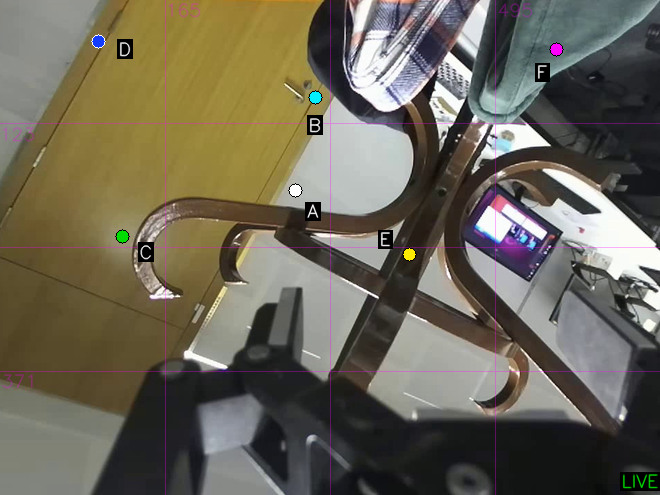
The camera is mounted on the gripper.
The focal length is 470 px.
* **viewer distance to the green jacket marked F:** 1.1 feet
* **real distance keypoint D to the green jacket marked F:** 7.1 feet
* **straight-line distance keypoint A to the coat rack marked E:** 7.0 feet
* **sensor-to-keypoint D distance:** 6.6 feet
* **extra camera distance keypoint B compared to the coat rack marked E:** 6.5 feet
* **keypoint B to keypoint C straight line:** 3.9 feet
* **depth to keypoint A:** 8.4 feet
